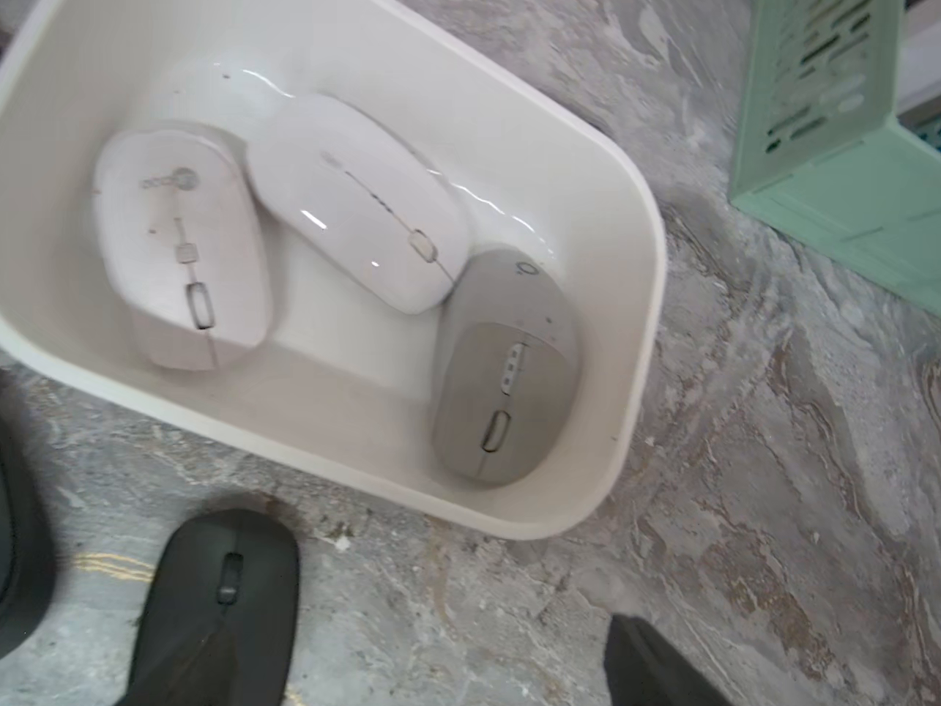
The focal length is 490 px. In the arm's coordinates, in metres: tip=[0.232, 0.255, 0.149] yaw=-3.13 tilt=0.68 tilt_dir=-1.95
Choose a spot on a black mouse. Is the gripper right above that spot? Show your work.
Black mouse: at (225, 576)
Spot straight below the gripper: (338, 527)
Offset right in the picture: about -0.046 m
Offset up in the picture: about -0.011 m
Picture right, in the arm's axes = (cos(yaw), sin(yaw)) = (cos(-3.13), sin(-3.13)) = (-1.000, -0.012)
Picture up, in the arm's axes = (-sin(yaw), cos(yaw)) = (0.012, -1.000)
Move = offset right * picture right + offset up * picture up = -0.046 * (-1.000, -0.012) + (-0.011) * (0.012, -1.000) = (0.046, 0.012) m
Target = tip + move = (0.232, 0.255) + (0.046, 0.012) = (0.278, 0.267) m
Length of the move = sqrt(0.046^2 + 0.012^2) = 0.048 m
Lined up (within 0.02 m)? 0.048 >= 0.02, so no
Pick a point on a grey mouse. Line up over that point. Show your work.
Grey mouse: at (499, 378)
Spot straight below the gripper: (338, 527)
Offset right in the picture: about 0.066 m
Offset up in the picture: about 0.064 m
Picture right, in the arm's axes = (cos(yaw), sin(yaw)) = (cos(-3.13), sin(-3.13)) = (-1.000, -0.012)
Picture up, in the arm's axes = (-sin(yaw), cos(yaw)) = (0.012, -1.000)
Move = offset right * picture right + offset up * picture up = 0.066 * (-1.000, -0.012) + 0.064 * (0.012, -1.000) = (-0.065, -0.065) m
Target = tip + move = (0.232, 0.255) + (-0.065, -0.065) = (0.167, 0.190) m
Length of the move = sqrt((-0.065)^2 + (-0.065)^2) = 0.092 m
Already lined up (within 0.02 m)? 0.092 >= 0.02, so no
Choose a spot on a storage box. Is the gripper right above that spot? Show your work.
Storage box: at (627, 356)
Spot straight below the gripper: (338, 527)
Offset right in the picture: about 0.120 m
Offset up in the picture: about 0.073 m
Picture right, in the arm's axes = (cos(yaw), sin(yaw)) = (cos(-3.13), sin(-3.13)) = (-1.000, -0.012)
Picture up, in the arm's axes = (-sin(yaw), cos(yaw)) = (0.012, -1.000)
Move = offset right * picture right + offset up * picture up = 0.120 * (-1.000, -0.012) + 0.073 * (0.012, -1.000) = (-0.119, -0.074) m
Target = tip + move = (0.232, 0.255) + (-0.119, -0.074) = (0.113, 0.181) m
Length of the move = sqrt((-0.119)^2 + (-0.074)^2) = 0.140 m
Lined up (within 0.02 m)? 0.140 >= 0.02, so no
